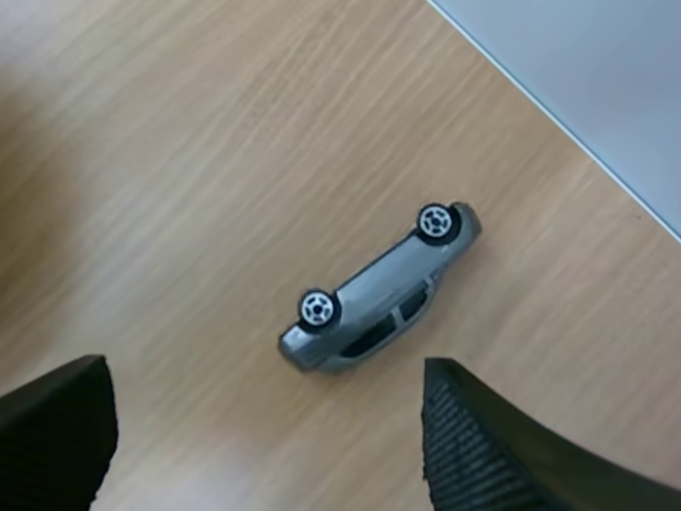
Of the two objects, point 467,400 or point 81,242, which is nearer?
point 467,400

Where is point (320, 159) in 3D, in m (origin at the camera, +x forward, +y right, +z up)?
(0.175, -0.006, 0.031)

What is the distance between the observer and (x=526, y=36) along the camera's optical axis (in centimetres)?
16.6

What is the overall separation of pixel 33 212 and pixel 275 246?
7.6 cm

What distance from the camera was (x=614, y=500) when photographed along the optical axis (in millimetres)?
63

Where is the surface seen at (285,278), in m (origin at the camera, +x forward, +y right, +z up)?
(0.171, -0.017, -0.007)

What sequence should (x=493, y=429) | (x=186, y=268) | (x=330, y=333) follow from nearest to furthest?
(x=493, y=429), (x=330, y=333), (x=186, y=268)

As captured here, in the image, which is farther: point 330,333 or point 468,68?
point 468,68

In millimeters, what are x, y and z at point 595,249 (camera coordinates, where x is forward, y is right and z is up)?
(175, 80, 2)

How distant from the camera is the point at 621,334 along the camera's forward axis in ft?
0.568

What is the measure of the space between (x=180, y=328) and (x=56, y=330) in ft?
0.123

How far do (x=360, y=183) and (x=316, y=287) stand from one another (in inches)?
1.39

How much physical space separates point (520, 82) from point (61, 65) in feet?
0.488

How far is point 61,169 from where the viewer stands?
172 millimetres

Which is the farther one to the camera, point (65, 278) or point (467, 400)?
point (65, 278)

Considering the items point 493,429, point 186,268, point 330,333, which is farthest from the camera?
point 186,268

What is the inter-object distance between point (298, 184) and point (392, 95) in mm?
42

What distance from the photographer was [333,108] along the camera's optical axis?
0.177 metres

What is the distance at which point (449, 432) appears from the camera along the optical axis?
10.1 cm

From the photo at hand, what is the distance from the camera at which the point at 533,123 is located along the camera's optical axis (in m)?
0.179

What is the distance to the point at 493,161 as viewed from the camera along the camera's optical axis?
0.177 metres

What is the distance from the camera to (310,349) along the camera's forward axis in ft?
0.498

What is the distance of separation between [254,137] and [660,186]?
0.126 metres
